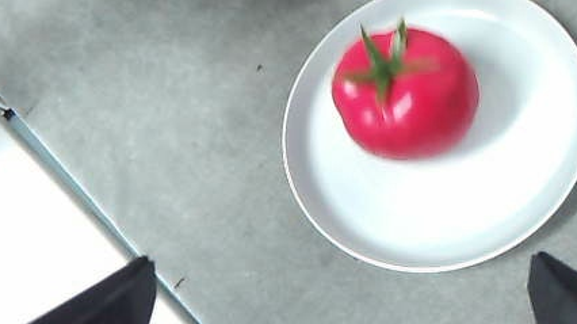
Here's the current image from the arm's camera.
The white plate at pixel (442, 213) would linger in the frame longest under a pan in which direction, right or left? -> right
Suppose the white plate at pixel (442, 213) exactly fills one box and the tomato at pixel (405, 88) exactly fills another. Which box holds the white plate at pixel (442, 213), the bigger box or the smaller box? -> the bigger box
Taking x to grow rightward, would the offset dx = x_centre - x_object for the white plate at pixel (442, 213) be negative or positive? -> negative
From one position equally far from both, which of the tomato at pixel (405, 88) or the white plate at pixel (442, 213) would still fit entirely in the frame at a tighter zoom? -> the tomato
